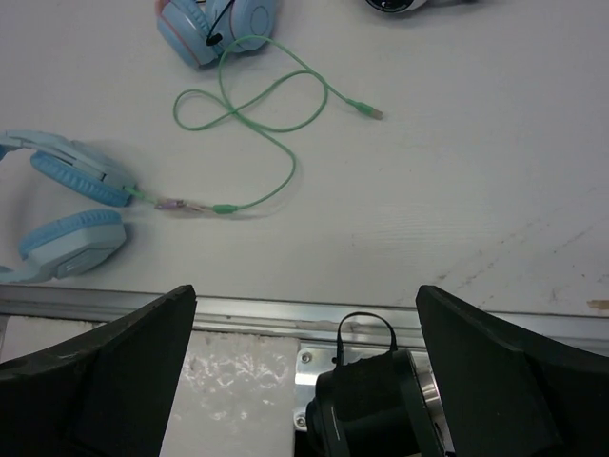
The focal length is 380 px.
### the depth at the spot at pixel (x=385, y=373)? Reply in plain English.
The spot at pixel (x=385, y=373) has a depth from the camera of 23.4 centimeters.

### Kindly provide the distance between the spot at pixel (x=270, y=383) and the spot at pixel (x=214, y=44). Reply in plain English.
In the real scene, the spot at pixel (x=270, y=383) and the spot at pixel (x=214, y=44) are separated by 38.0 centimeters, point to point.

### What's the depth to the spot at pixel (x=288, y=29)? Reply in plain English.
The spot at pixel (x=288, y=29) is at a depth of 47.3 centimeters.

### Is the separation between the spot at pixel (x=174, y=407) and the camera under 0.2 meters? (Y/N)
N

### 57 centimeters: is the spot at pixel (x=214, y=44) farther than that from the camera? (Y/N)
N

